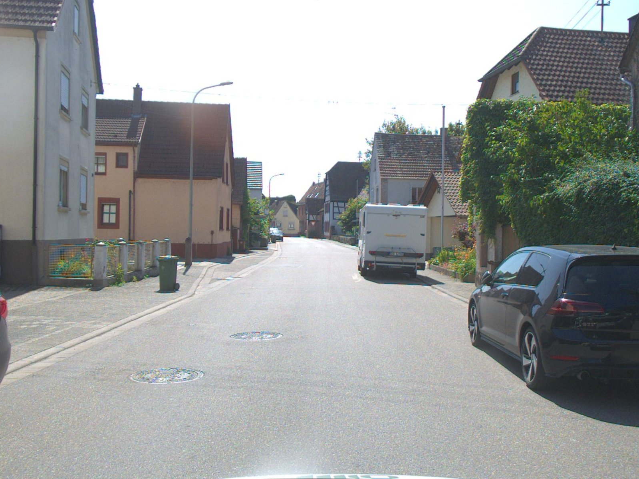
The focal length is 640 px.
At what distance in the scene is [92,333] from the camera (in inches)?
407

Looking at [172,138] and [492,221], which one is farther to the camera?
[172,138]

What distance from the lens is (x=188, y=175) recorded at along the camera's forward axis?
120 feet

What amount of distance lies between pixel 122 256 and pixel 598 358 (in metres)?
15.7

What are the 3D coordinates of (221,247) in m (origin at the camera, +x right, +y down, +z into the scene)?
(-5.86, 0.47, 38.67)

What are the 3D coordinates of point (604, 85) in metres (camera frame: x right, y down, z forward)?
(10.89, -5.61, 24.73)

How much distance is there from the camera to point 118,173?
119ft

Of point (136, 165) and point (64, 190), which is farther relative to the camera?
point (136, 165)

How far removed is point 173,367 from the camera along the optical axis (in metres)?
7.60

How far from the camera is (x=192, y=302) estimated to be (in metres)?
15.4

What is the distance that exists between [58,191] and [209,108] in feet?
72.8

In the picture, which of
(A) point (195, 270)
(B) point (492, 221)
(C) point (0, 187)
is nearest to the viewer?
(C) point (0, 187)

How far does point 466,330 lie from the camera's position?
1077cm

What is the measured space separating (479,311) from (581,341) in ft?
10.5

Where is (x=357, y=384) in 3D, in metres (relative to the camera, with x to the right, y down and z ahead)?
(0.40, 1.47, 6.83)

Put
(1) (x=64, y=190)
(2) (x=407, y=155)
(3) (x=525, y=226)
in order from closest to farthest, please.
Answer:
1. (3) (x=525, y=226)
2. (1) (x=64, y=190)
3. (2) (x=407, y=155)

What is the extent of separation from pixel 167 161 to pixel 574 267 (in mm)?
32903

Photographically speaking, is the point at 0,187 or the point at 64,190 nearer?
the point at 0,187

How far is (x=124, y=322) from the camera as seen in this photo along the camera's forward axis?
11.7 metres

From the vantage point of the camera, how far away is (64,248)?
17364 mm

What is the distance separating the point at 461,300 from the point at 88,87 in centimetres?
1517

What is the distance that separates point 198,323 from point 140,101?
1196 inches

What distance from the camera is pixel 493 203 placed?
728 inches
